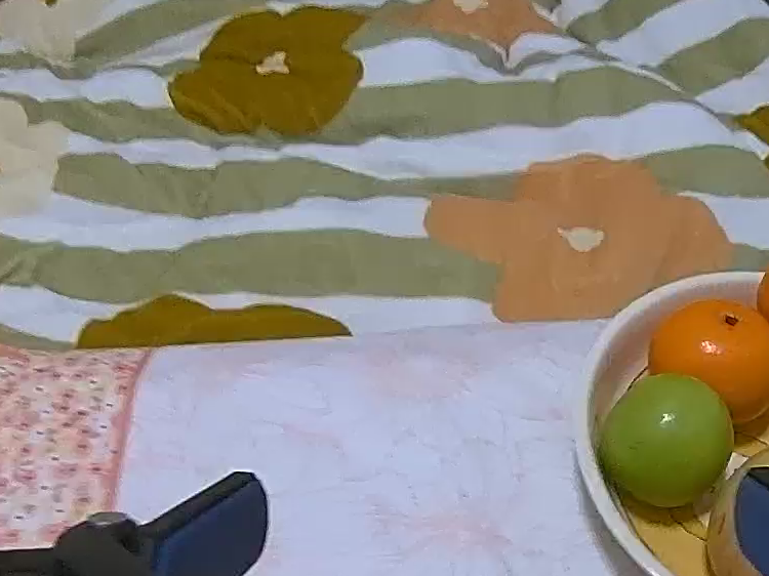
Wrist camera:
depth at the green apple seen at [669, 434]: 28.9 cm
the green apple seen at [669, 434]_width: 5.2 cm
